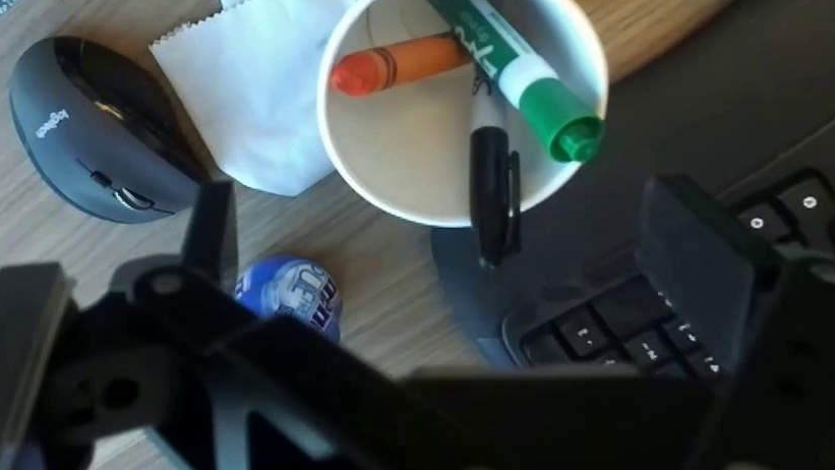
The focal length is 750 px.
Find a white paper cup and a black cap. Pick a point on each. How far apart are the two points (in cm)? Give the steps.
White paper cup: pixel (369, 179), depth: about 25.8 cm
Black cap: pixel (492, 188), depth: about 24.4 cm
Gap across the image: about 3.9 cm
Depth gap = 25.8 - 24.4 = 1.4 cm
Distance = sqrt(gap across the image^2 + depth gap^2) = sqrt(3.9^2 + 1.4^2) = 4.1 cm
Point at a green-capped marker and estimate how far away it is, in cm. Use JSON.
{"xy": [501, 47], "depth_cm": 25.3}
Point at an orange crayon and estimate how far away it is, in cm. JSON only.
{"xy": [404, 63], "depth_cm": 25.4}
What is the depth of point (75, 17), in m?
0.353
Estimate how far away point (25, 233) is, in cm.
40.5
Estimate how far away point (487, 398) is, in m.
0.092
